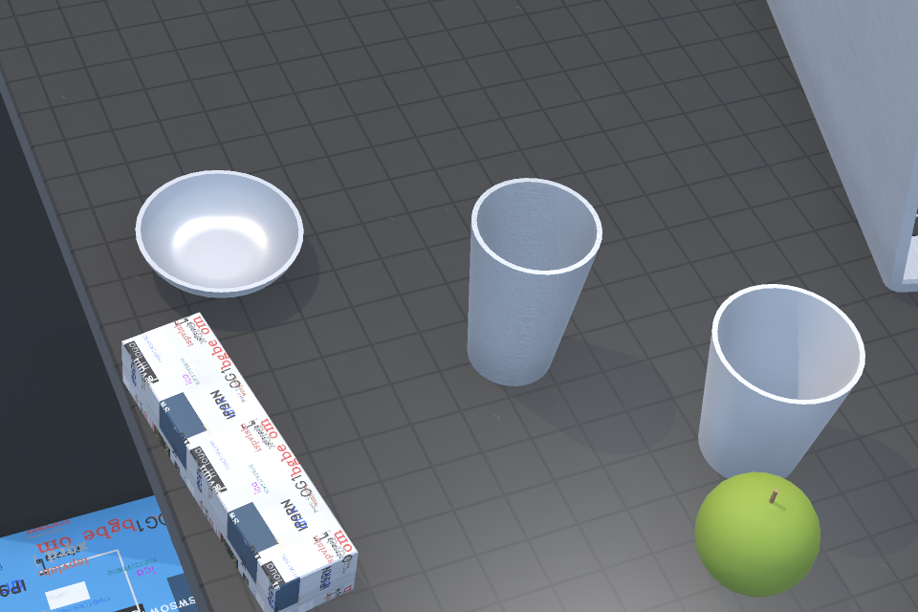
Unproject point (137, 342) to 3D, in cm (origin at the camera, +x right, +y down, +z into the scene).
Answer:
(-17.9, 2.1, 100.8)

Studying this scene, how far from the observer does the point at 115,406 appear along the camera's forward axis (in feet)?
6.308

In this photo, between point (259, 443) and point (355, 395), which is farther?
point (355, 395)

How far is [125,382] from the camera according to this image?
1.032 m

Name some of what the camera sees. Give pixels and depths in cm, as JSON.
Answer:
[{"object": "bowl", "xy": [219, 233], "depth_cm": 111.4}, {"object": "box", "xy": [238, 468], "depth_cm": 96.1}]

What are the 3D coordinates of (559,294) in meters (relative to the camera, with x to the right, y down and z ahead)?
(0.056, -0.007, 0.997)

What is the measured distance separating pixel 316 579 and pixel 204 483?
0.273 feet

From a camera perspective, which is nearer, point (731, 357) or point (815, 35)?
point (731, 357)

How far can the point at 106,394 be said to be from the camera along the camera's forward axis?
190.1 cm

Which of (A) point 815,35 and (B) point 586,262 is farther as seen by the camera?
(A) point 815,35

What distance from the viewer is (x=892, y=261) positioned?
1130mm

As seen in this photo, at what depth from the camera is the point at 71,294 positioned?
1.762 metres

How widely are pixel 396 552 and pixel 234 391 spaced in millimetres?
125

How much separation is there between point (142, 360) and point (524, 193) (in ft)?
0.768

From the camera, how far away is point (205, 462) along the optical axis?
3.153 ft

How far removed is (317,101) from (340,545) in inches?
14.84

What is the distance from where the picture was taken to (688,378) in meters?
1.087

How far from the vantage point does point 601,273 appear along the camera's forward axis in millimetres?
1135
